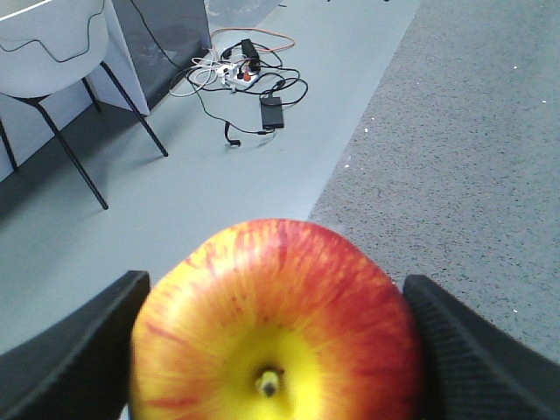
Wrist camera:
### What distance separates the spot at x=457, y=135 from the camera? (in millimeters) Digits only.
684

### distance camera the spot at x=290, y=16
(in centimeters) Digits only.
268.4

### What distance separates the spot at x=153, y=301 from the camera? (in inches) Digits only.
3.9

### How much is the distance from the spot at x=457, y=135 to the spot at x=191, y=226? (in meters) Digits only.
1.184

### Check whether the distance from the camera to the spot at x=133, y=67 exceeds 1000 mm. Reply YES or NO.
YES

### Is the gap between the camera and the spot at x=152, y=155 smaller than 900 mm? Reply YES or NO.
NO

